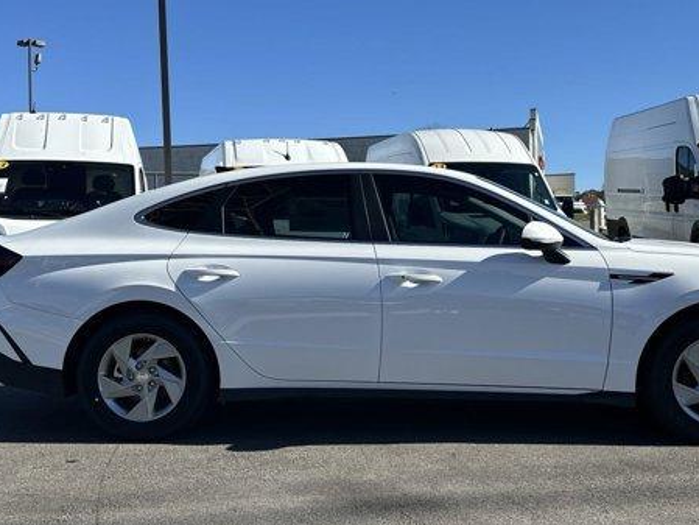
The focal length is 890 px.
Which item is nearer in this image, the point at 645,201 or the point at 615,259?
the point at 615,259

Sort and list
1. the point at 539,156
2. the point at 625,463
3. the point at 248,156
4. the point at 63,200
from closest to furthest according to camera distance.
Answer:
1. the point at 625,463
2. the point at 63,200
3. the point at 248,156
4. the point at 539,156

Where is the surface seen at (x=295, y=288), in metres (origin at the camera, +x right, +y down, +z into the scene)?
(-0.31, 0.15, 5.05)

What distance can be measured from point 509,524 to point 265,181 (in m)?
2.52

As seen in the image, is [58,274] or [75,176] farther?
[75,176]

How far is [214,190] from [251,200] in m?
0.24

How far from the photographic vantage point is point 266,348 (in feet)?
16.7

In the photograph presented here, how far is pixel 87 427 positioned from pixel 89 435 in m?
0.19

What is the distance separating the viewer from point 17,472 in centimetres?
473

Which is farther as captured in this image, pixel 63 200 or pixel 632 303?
pixel 63 200

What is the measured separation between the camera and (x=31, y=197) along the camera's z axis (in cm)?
1062

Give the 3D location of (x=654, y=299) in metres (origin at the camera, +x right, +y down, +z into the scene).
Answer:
(1.69, 0.21, 4.85)

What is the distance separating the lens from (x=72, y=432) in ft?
18.1

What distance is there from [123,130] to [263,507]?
8.65 m

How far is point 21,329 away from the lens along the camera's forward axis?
524 cm

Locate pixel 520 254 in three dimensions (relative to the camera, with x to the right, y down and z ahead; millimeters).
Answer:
(965, -44, 4954)

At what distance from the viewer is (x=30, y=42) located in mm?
38232

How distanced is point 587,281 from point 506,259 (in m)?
0.47

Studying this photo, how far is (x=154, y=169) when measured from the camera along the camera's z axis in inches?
1339

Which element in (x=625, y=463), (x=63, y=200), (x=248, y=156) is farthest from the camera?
(x=248, y=156)

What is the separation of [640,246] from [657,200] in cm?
933

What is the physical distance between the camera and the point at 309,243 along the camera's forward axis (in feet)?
16.9

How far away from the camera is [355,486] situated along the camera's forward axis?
173 inches
